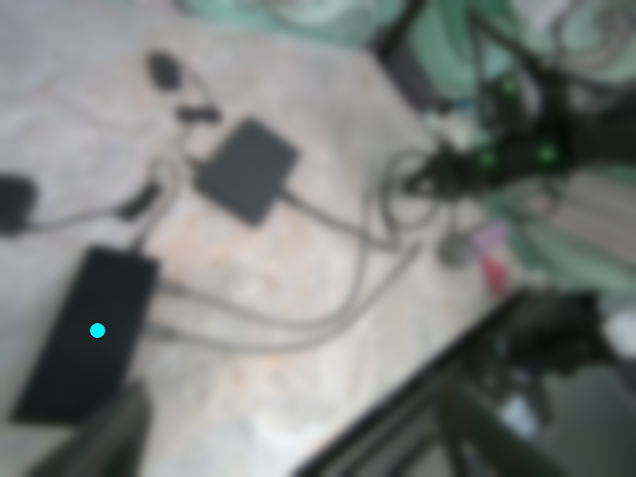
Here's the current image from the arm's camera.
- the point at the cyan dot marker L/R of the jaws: left
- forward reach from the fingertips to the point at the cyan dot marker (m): 0.13
